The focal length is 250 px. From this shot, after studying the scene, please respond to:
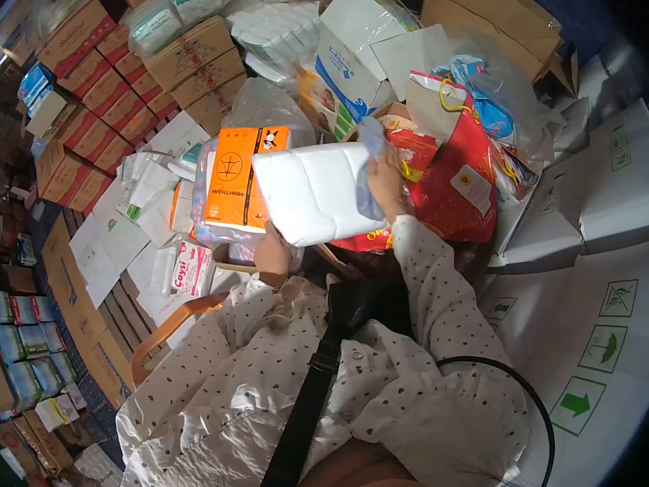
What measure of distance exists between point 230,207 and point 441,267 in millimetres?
537

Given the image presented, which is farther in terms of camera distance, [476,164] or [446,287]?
[476,164]

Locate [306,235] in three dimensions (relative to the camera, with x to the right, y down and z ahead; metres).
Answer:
(-0.035, -0.016, 0.484)

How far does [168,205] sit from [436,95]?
4.510ft

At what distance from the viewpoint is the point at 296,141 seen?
668mm

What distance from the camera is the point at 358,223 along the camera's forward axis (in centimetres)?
50.9

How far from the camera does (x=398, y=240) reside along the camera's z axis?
1.399 ft

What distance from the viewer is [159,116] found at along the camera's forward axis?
148.1 centimetres

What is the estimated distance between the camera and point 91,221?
140.8cm

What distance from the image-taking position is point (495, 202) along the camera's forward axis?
20.98 inches

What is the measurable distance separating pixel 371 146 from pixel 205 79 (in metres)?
1.10

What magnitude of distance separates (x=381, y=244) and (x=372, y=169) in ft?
0.60

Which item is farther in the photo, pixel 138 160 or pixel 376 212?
pixel 138 160

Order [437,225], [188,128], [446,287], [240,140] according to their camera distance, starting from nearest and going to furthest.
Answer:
[446,287]
[437,225]
[240,140]
[188,128]

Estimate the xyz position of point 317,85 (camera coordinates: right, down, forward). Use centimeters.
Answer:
(-2.1, -71.7, 96.8)

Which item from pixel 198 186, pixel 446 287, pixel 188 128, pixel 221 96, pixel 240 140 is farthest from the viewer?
pixel 188 128

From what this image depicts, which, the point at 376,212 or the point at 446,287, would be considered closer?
the point at 446,287

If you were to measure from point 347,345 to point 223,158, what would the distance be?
589 millimetres

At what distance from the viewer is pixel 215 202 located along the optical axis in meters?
0.64

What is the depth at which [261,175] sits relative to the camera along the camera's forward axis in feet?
1.52

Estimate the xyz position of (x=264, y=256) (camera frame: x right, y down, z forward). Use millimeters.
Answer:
(-108, 24, 440)

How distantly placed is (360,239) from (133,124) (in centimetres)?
188.5

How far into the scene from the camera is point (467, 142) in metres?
0.50
